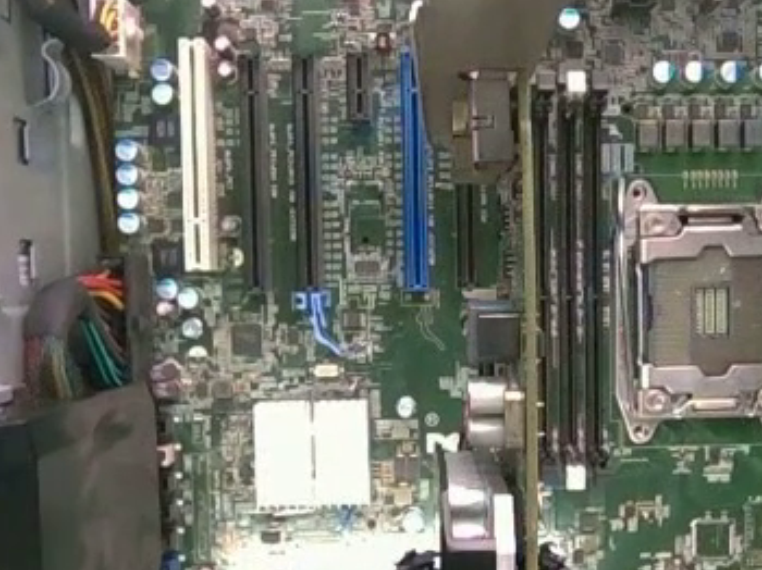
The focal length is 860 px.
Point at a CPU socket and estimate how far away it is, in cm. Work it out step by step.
Location: (708, 277)
Endpoints: (710, 205), (710, 418)
Apparent span = 418 - 205 = 213 px
Physical span ~ 8.5 cm
Depth = focal length * physical span / apparent span = 860 * 8.5 / 213 = 34.3 cm
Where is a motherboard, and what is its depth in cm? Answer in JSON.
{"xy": [732, 116], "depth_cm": 34.1}
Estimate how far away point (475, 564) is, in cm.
13.2
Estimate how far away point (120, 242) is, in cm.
36.9
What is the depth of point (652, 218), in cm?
34.0
